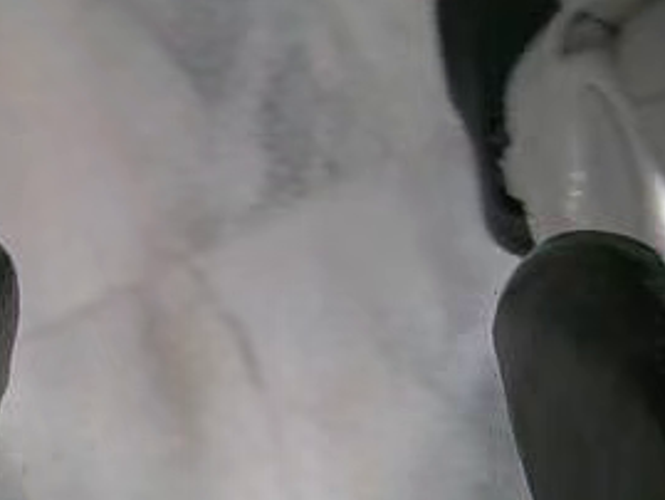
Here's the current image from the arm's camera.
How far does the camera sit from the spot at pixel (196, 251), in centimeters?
About 62.5 centimeters.
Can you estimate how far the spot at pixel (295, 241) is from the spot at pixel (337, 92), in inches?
About 3.7 inches.
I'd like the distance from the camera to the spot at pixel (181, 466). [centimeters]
About 66.1 centimeters.
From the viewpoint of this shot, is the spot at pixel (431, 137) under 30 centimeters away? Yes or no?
No.
